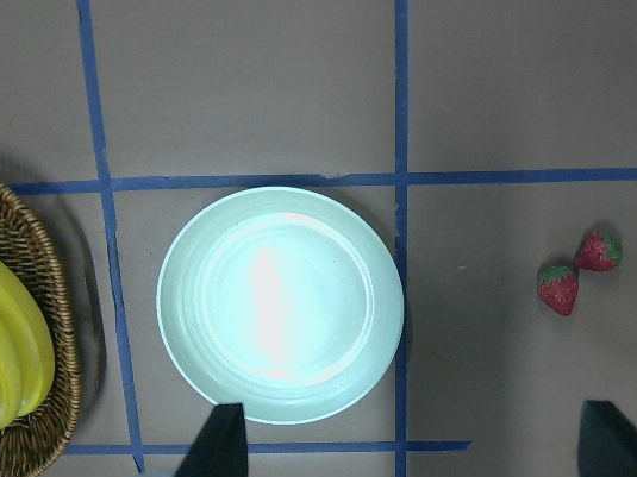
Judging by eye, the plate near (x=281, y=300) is 464 mm from the camera.
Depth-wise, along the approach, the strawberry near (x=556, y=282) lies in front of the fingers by 285 mm.
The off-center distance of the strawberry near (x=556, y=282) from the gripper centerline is 128 mm right.
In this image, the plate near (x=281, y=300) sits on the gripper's left.
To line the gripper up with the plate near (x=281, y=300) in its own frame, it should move 93 mm left and 39 mm down.
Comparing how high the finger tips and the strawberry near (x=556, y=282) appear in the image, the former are lower.
